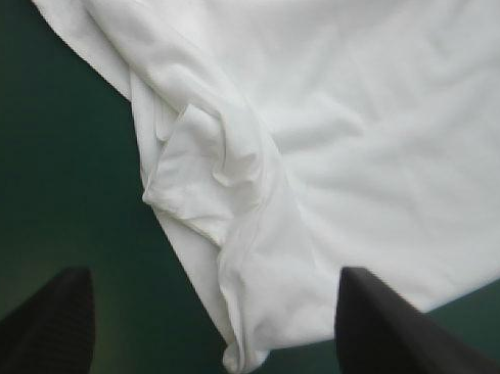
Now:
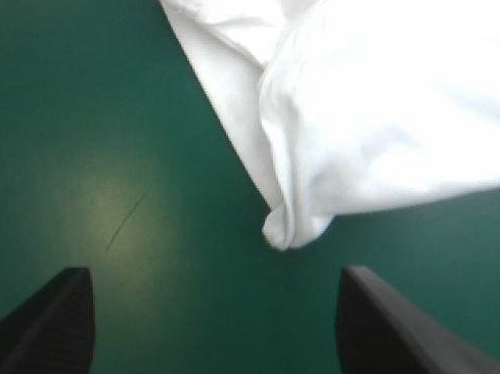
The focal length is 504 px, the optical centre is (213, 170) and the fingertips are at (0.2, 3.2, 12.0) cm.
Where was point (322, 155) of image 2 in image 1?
[261, 311]
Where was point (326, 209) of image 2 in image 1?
[265, 346]
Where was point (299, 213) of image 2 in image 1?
[247, 349]
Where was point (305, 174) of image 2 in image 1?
[249, 323]
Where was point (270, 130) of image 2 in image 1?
[226, 293]
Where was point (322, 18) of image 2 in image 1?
[257, 223]
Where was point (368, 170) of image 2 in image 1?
[291, 319]
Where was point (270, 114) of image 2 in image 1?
[226, 283]
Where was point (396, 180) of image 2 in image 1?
[309, 325]
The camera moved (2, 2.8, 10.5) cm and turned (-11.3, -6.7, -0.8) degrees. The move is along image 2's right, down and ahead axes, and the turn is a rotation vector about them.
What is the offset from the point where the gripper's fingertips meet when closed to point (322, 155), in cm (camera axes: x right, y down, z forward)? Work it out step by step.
Match in image 1: (261, 311)
Lens distortion: small
Without the rotation = (261, 311) rotated by (11.3, 6.7, 0.8) degrees = (318, 211)
Shift in y = 211 - 155 = 56 px
Pixels from centre = 211 - 170 = 41 px
Depth = (focal length * move down - pixels from centre * move ahead) / shift = (504 * 2.8 - 41 * 10.5) / 56 = (1411.2 - 430.5) / 56 = 980.7 / 56 = 17.5 cm
Right of the camera = (x - centre x) * depth / focal length = (322 - 213) * 17.5 / 504 = 3.8 cm
Down from the camera = (y - centre y) * depth / focal length = (155 - 170) * 17.5 / 504 = -0.5 cm
Offset = (right, down, depth) - fingertips = (3.8, -0.5, 17.5) - (0.2, 3.2, 12.0) = (3.6, -3.7, 5.5) cm
Between the fingers? no
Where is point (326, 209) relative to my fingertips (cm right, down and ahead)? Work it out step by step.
Match in image 1: (265, 346)
Lens distortion: small
Without the rotation = (265, 346) rotated by (11.3, 6.7, 0.8) degrees = (320, 244)
Shift in y = 244 - 209 = 35 px
Pixels from centre = 244 - 170 = 74 px
Depth = (focal length * move down - pixels from centre * move ahead) / shift = (504 * 2.8 - 74 * 10.5) / 35 = (1411.2 - 777) / 35 = 634.2 / 35 = 18.1 cm
Right of the camera = (x - centre x) * depth / focal length = (326 - 213) * 18.1 / 504 = 4.1 cm
Down from the camera = (y - centre y) * depth / focal length = (209 - 170) * 18.1 / 504 = 1.4 cm
Offset = (right, down, depth) - fingertips = (4.1, 1.4, 18.1) - (0.2, 3.2, 12.0) = (3.9, -1.8, 6.1) cm
Between the fingers? no
